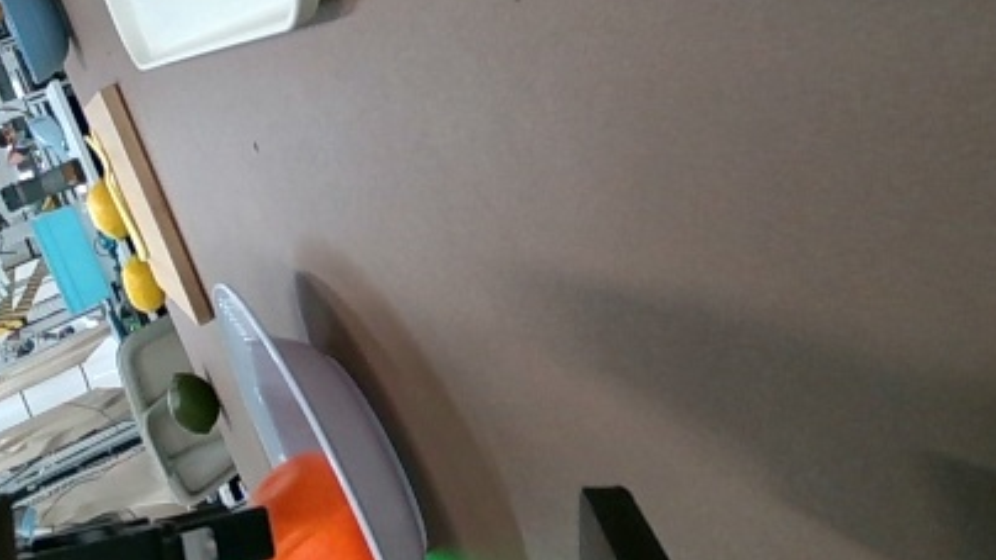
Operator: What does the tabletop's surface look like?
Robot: Plain matte brown, finely speckled
Operator: What distance is the orange located at x=314, y=534 from the robot's fingertips?
Robot: 28.0cm
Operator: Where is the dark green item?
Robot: It is in the grey divided tray.
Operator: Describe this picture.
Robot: A sideways view of a brown tabletop holding a pale bowl with an orange object, a grey tray, a wooden board with yellow items and a white tray, with a cluttered room behind.
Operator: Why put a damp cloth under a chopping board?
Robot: To stop it slipping
